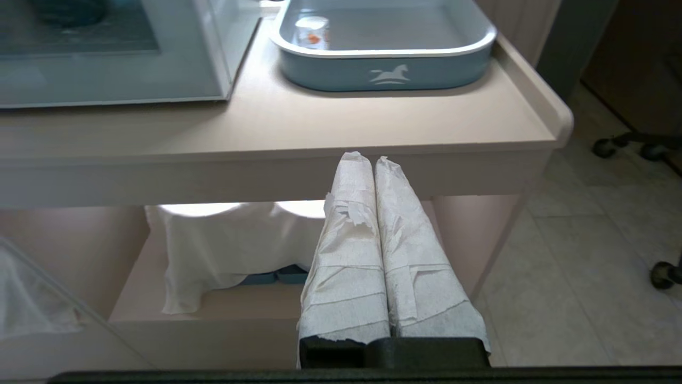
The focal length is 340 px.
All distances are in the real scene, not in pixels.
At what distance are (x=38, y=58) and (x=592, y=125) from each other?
86.85 inches

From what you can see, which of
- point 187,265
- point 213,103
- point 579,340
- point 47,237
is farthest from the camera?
point 579,340

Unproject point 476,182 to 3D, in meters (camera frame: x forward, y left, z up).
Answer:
(0.469, -0.182, 0.014)

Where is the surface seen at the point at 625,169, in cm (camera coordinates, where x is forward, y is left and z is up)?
(160.1, -131.9, 10.7)

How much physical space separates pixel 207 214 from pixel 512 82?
22.86 inches

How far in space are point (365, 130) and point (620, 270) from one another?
134.6 centimetres

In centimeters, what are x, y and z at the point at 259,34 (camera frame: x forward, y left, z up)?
(64.5, 15.5, 29.4)

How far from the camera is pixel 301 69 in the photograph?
0.497 m

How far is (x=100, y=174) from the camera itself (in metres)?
0.440

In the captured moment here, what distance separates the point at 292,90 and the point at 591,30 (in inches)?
68.79

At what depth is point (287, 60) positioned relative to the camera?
50.5cm

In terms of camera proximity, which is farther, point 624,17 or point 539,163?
point 624,17

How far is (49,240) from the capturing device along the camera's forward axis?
637 mm

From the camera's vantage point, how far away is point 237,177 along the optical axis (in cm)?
45.1

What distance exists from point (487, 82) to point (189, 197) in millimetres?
461

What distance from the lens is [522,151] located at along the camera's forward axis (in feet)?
1.412

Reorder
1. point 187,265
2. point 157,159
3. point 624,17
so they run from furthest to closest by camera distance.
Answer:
point 624,17 → point 187,265 → point 157,159

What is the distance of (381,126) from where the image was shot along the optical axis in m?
0.444

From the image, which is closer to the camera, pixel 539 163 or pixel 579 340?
pixel 539 163

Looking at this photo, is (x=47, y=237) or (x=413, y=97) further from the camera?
(x=47, y=237)

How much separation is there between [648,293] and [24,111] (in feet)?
5.756

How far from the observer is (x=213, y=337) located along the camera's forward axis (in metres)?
0.839

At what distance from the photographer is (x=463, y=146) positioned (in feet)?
1.370
